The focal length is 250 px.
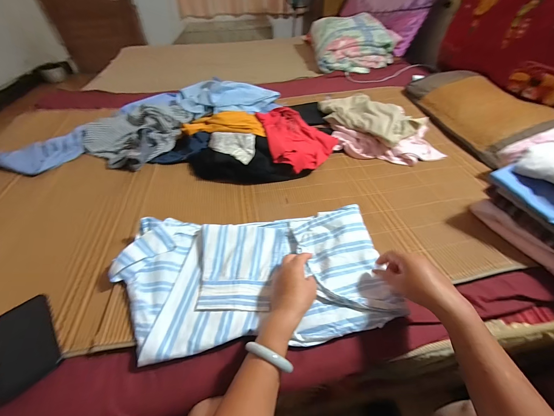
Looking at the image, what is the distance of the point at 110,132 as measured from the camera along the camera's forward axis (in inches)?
32.26

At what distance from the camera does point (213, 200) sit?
0.68 meters

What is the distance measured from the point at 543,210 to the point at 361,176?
0.40 metres

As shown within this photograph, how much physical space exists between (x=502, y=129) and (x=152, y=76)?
1658 mm

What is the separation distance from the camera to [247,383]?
32.3cm

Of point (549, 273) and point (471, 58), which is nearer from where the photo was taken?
point (549, 273)

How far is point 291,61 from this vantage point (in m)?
1.50

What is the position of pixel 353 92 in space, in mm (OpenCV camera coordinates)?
(340, -517, 1102)

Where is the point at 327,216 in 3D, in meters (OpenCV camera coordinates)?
(0.119, 0.019, 0.577)

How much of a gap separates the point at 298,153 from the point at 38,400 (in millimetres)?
702

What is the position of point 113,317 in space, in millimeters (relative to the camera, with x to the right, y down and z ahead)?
(-292, 195, 441)

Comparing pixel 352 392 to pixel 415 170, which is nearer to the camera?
pixel 352 392

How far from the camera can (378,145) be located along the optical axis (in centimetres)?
85.3

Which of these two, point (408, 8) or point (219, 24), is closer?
point (408, 8)

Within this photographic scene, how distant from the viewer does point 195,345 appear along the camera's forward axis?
1.309 ft

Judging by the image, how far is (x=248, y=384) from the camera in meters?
0.32

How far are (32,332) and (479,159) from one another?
3.869 ft

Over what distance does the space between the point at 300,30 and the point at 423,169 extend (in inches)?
91.49

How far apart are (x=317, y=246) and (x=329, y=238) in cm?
3.3

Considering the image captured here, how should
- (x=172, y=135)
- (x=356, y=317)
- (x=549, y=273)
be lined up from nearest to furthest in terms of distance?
(x=356, y=317) < (x=549, y=273) < (x=172, y=135)

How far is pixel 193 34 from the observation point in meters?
2.23

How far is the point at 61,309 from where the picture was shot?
1.479 ft

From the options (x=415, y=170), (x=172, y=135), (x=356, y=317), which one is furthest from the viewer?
(x=172, y=135)
